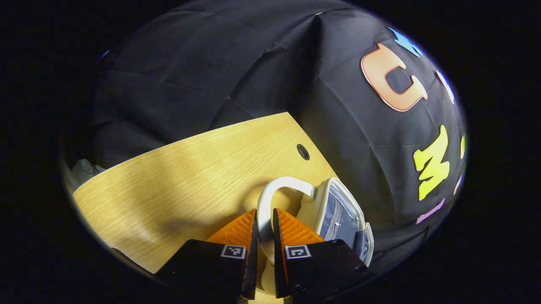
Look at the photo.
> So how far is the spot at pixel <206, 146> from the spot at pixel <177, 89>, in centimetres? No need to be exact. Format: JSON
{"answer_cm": 41}
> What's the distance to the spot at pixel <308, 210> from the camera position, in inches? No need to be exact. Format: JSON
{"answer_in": 7}
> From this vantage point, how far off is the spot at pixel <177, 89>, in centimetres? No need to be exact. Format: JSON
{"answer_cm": 35}
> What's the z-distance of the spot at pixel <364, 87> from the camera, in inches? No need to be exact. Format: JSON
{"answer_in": 12}
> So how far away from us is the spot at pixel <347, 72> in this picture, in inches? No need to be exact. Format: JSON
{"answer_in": 12}
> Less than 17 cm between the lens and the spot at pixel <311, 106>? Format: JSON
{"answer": false}
